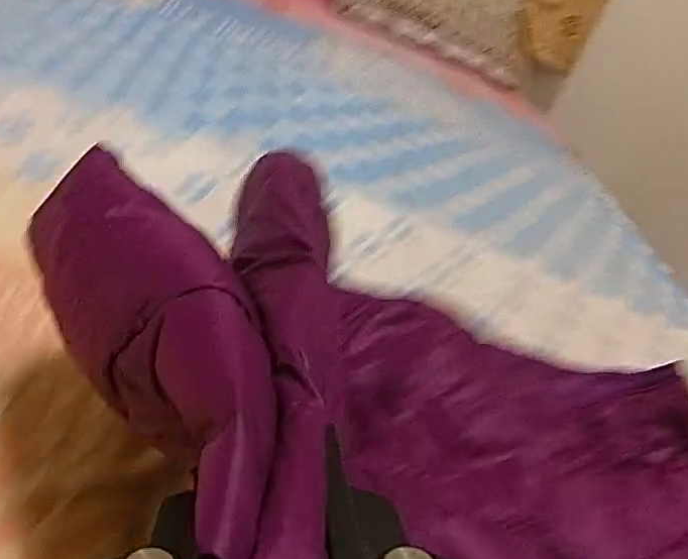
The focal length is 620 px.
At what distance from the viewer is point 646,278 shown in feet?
2.760

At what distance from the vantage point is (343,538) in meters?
0.086

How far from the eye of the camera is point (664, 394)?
0.377m

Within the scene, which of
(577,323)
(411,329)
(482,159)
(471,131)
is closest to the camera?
(411,329)

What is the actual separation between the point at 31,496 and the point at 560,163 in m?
1.161

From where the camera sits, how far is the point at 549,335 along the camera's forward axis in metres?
0.535

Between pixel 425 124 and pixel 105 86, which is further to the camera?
pixel 425 124

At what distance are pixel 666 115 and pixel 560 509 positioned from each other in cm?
214.3

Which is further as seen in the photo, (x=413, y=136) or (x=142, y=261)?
(x=413, y=136)

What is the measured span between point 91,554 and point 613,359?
0.505 meters

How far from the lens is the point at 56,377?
10.30 inches

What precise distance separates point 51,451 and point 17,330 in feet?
0.242

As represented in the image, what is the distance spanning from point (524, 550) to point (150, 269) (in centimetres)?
21.7

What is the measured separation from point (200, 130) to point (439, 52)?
1117 mm

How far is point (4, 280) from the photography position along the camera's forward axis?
29.4 cm

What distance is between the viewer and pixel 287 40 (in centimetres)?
95.5

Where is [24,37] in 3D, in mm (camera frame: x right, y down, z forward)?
(-325, -254, 552)

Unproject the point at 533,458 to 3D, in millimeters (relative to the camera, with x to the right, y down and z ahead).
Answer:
(99, 91, 303)

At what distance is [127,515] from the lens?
224 mm

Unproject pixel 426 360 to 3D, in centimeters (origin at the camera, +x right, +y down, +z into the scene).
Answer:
(4.3, 4.2, 32.3)

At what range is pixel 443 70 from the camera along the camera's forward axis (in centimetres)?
138.1

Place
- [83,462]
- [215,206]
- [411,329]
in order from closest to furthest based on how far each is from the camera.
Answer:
[83,462] → [411,329] → [215,206]

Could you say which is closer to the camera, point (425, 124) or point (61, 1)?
point (61, 1)
